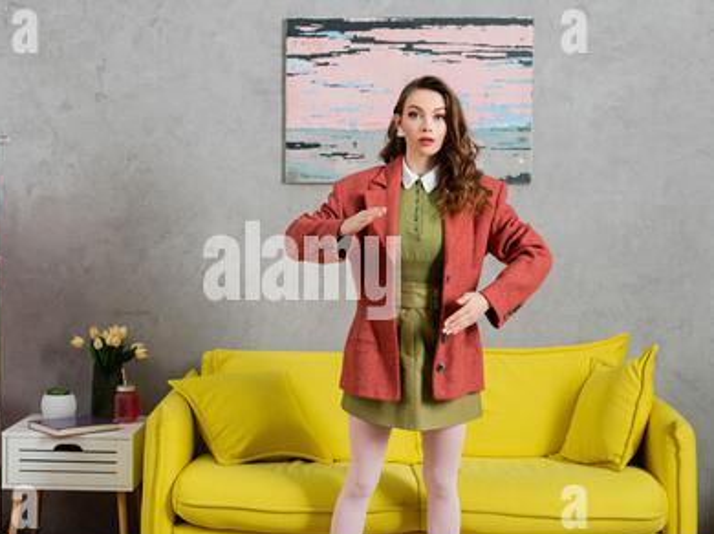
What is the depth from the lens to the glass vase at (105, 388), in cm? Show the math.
Opposite edges: (106, 369), (103, 418)
Real size across the line of sight ≈ 17.4 cm
Size in the image = √((106 - 103)² + (418 - 369)²) = 49 px
Focal length ≈ 970 px
Distance from the camera = focal length × real size / size in the image = 970 × 17.4 / 49 = 344.4 cm
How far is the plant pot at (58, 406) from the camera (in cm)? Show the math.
Opposite edges: (40, 406), (76, 406)
Real size across the line of sight ≈ 12.6 cm
Size in the image = 76 - 40 = 36 px
Distance from the camera = focal length × real size / size in the image = 970 × 12.6 / 36 = 339.5 cm
